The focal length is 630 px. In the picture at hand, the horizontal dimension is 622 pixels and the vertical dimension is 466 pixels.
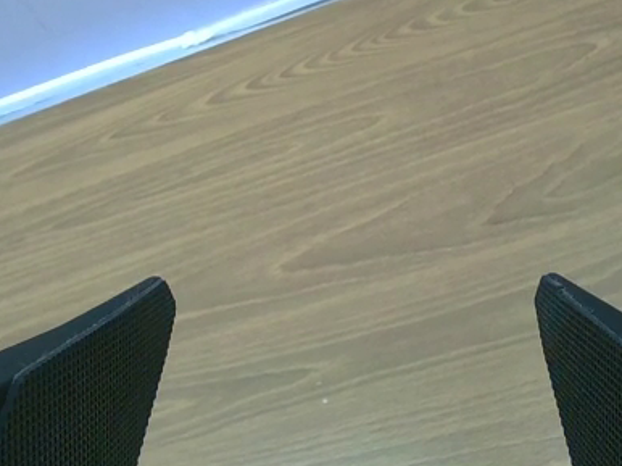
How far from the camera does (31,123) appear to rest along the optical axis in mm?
599

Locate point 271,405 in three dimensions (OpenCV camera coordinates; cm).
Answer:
(-2.2, 9.9, 37.1)

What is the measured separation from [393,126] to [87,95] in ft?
1.00

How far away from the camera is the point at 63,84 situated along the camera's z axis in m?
0.61

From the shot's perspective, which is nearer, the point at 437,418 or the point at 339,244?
the point at 437,418

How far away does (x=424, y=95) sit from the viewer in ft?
1.43

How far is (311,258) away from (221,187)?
0.10 m

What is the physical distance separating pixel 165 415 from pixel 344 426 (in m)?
0.12

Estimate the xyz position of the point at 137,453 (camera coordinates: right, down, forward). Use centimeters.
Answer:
(-3.5, 4.5, 13.4)

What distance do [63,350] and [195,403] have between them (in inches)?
11.76

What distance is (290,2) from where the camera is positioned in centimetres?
53.8

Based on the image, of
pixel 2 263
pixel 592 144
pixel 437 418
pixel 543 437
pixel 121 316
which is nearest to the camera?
pixel 121 316

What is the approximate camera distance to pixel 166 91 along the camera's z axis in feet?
1.79

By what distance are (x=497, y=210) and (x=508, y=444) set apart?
0.13m

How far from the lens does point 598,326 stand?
0.11m

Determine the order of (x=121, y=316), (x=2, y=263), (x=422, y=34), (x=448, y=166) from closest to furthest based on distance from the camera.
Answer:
(x=121, y=316) → (x=448, y=166) → (x=422, y=34) → (x=2, y=263)

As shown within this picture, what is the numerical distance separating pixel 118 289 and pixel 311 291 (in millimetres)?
149

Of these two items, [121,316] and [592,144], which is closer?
[121,316]

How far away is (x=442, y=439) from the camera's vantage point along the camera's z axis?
324 mm

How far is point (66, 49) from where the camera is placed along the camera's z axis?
59.2 cm

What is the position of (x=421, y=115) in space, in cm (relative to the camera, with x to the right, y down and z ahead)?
(7.6, -8.1, 42.8)

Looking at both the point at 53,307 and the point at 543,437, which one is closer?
the point at 543,437

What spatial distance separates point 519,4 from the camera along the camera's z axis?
44.0 centimetres
